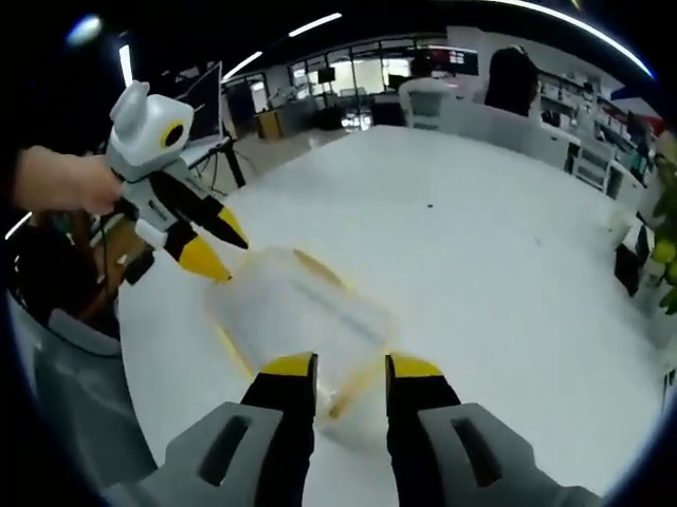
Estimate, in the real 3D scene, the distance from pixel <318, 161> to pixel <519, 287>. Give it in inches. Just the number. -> 23.8
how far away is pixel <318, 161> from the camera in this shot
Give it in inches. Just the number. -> 24.7
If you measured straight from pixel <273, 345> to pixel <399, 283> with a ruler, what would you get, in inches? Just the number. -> 6.5
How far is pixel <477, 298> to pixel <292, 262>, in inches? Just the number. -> 10.0
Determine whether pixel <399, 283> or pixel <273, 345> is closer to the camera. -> pixel <273, 345>
